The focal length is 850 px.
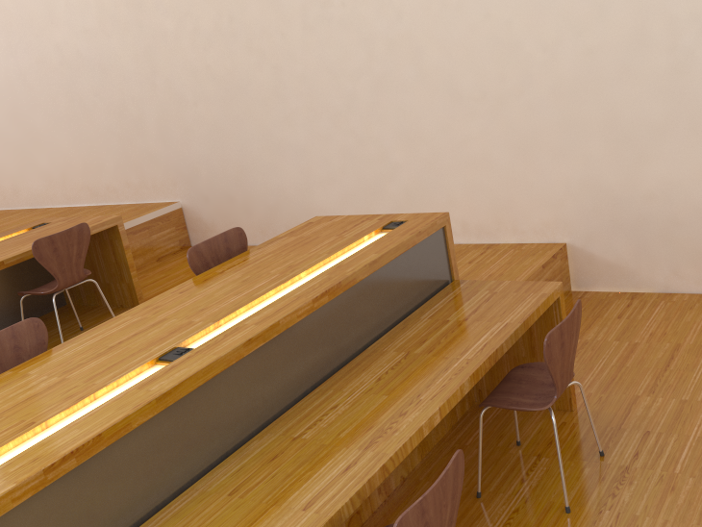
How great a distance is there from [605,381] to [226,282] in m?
1.86

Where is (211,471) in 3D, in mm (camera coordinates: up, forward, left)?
(-636, 2611, 426)

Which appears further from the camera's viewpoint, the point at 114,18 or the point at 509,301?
the point at 114,18

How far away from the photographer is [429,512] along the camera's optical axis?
212 centimetres

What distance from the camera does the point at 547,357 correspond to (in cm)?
293

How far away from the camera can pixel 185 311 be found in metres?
3.18

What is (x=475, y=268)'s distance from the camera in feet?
16.4

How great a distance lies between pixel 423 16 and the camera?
5.19 metres

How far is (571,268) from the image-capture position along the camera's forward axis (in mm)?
5201

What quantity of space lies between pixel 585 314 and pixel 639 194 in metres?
0.75

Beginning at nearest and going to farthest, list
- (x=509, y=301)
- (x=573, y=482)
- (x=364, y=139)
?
(x=573, y=482) → (x=509, y=301) → (x=364, y=139)

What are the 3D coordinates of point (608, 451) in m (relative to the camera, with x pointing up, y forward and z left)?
(-0.76, 3.41, -1.04)

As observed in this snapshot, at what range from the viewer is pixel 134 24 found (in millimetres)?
6482

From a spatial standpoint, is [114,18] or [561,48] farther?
[114,18]

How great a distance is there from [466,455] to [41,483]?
6.38 ft

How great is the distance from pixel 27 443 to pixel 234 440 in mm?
638

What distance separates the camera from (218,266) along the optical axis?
3.71 metres

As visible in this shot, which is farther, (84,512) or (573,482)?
(573,482)

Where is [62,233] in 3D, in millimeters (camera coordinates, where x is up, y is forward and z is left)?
(165, 4716, 1569)

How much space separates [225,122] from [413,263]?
3095 millimetres

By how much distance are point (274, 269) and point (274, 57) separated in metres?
2.79

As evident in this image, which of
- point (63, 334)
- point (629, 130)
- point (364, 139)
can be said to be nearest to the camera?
point (629, 130)

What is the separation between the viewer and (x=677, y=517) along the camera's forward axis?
9.57 feet
